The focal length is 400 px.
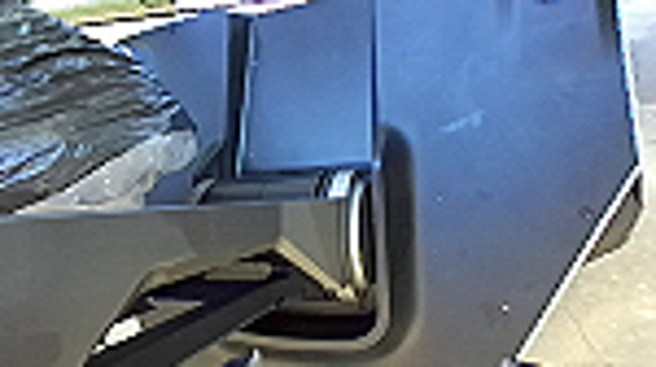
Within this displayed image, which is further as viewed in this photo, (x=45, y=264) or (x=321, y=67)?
(x=321, y=67)

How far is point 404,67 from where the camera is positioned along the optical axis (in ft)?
1.398

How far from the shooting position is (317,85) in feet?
1.642

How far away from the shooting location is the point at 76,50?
27.5cm

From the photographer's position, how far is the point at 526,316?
35.3 cm

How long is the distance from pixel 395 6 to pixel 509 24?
0.121 metres

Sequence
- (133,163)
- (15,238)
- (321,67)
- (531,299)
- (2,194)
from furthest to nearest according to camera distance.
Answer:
1. (321,67)
2. (531,299)
3. (133,163)
4. (2,194)
5. (15,238)

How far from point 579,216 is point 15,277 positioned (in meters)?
0.395

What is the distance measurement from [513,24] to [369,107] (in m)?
0.168

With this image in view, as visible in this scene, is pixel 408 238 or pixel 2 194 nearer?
pixel 2 194

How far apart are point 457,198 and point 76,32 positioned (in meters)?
0.346

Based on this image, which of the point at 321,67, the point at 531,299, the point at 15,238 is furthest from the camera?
the point at 321,67

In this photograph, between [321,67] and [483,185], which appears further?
[321,67]

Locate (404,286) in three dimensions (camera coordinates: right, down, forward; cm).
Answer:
(7.5, 10.1, 38.5)

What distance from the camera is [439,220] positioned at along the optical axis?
386mm

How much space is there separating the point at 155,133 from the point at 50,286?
203mm

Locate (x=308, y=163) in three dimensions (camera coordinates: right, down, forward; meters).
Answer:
(-0.024, -0.024, 0.485)

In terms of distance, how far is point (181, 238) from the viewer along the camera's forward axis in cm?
17.7

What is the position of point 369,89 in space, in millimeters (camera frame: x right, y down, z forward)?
(49, -111, 466)

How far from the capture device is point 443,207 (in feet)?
1.270

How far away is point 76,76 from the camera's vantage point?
26.8cm

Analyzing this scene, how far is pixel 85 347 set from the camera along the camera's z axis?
13.3 centimetres

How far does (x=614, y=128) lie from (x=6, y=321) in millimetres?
432
